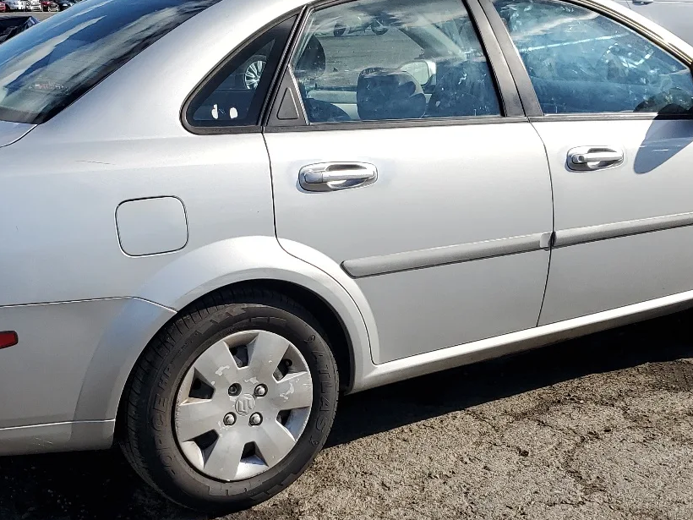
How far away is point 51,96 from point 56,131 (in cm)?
25

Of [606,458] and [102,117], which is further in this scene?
[606,458]

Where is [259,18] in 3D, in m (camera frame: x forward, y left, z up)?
(3.60, 0.28, 0.76)

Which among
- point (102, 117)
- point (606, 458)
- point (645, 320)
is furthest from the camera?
point (645, 320)

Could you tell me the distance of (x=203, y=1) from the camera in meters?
3.72

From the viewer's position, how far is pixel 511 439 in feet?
13.5

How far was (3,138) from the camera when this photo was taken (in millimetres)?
3239

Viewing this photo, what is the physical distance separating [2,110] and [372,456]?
67.4 inches

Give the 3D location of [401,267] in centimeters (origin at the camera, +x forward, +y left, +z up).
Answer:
(369, -18, -3)

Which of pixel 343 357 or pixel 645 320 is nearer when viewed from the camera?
pixel 343 357

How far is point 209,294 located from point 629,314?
1860 millimetres

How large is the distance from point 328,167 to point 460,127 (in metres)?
0.59

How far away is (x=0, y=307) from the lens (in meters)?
3.06

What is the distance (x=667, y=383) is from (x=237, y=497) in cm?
206

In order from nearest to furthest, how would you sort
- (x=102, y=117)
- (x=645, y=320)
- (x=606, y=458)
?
(x=102, y=117)
(x=606, y=458)
(x=645, y=320)

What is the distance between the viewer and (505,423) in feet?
13.9

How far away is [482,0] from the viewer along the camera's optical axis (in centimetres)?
413

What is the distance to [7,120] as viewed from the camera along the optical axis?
3393 millimetres

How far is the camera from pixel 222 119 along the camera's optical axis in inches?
136

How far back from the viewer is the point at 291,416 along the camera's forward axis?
3589mm

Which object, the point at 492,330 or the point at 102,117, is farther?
the point at 492,330

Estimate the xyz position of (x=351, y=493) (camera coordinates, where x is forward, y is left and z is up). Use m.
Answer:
(3.71, -0.02, -0.78)

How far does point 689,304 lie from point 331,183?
73.6 inches
